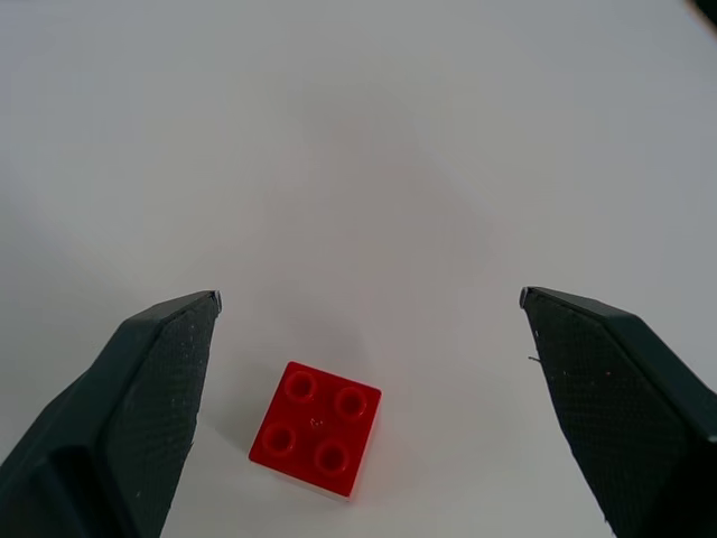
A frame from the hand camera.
### which one is more distant the spot at pixel column 371, row 250 or the spot at pixel column 630, row 371
the spot at pixel column 371, row 250

### camera to the spot at pixel column 630, row 414 distance pls
6.6 cm

### What distance is the spot at pixel column 132, row 511 from the camera at?
6.3 cm

### Straight-line distance, the spot at pixel column 666, row 379 to the spot at pixel column 664, row 373?
0.1 cm

### Work out how far the spot at pixel column 664, row 373 is from the camera's viewpoint.
6.4 cm

